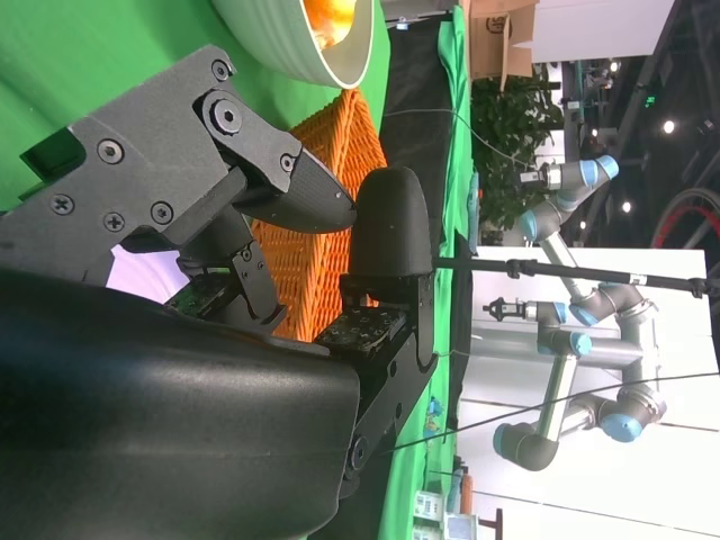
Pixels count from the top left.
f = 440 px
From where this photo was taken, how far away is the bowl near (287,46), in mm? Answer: 310 millimeters
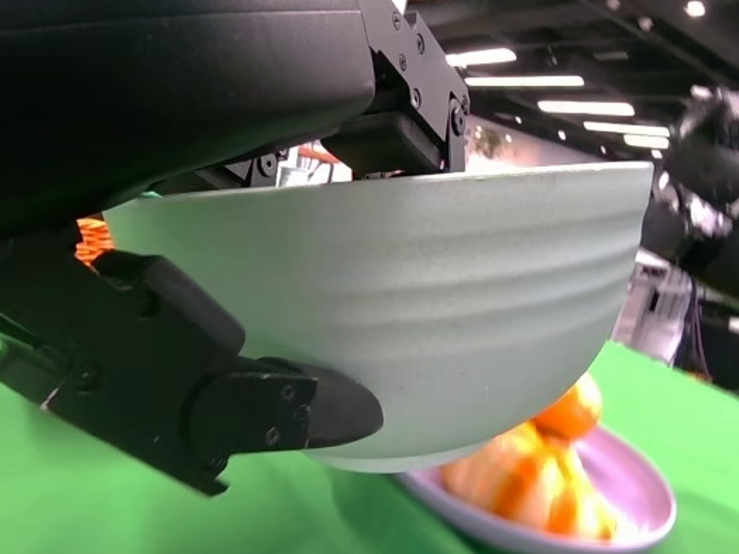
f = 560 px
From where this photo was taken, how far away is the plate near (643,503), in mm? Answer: 343 millimeters
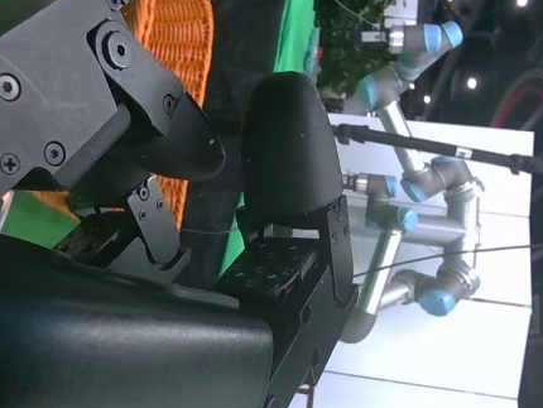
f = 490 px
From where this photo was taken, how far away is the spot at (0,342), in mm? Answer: 65 millimeters
